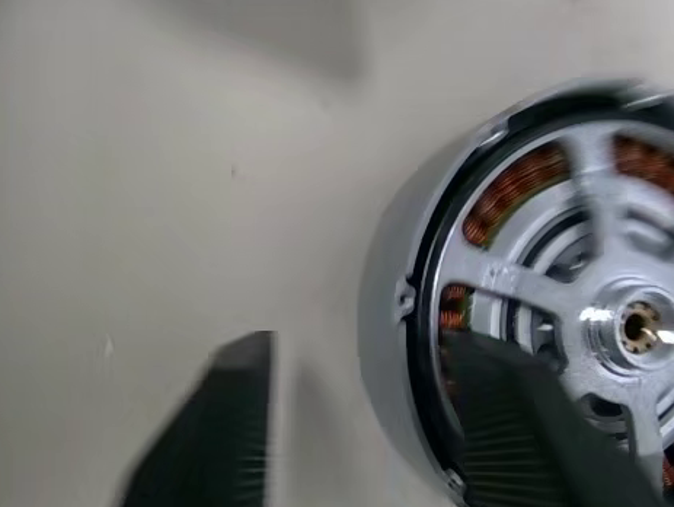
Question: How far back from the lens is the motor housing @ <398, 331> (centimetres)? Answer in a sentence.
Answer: The motor housing @ <398, 331> has a depth from the camera of 11.4 cm.

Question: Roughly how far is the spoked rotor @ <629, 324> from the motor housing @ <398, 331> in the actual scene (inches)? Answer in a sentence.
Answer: The actual distance between the spoked rotor @ <629, 324> and the motor housing @ <398, 331> is close to 1.8 in.

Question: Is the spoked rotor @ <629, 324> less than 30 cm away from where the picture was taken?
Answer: yes

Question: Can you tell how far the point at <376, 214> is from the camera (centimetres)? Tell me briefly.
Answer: The point at <376, 214> sits 13.2 cm from the camera.

